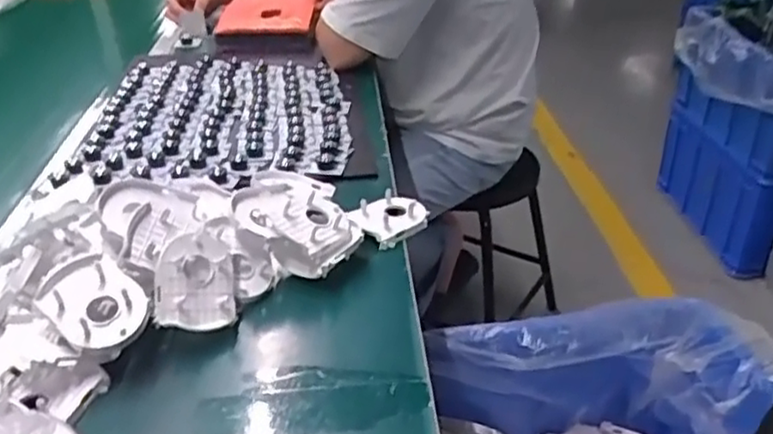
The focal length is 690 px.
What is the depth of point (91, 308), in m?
0.529
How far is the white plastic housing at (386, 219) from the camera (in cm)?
72.1
